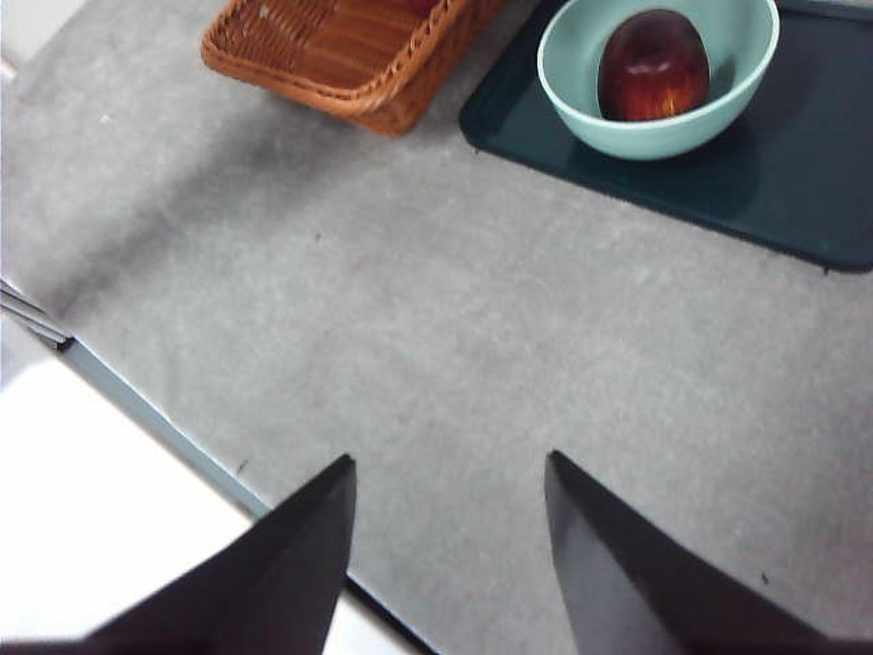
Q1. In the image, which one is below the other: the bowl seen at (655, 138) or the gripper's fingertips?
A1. The gripper's fingertips

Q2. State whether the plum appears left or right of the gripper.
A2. Right

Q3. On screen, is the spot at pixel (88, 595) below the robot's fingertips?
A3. Yes

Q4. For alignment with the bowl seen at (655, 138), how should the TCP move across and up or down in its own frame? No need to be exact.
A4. Right 10 centimetres, then up 5 centimetres

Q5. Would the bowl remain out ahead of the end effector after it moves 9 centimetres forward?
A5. Yes

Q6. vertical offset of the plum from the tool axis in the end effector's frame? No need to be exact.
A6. Up 8 centimetres

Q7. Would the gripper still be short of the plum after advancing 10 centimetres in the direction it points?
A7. Yes

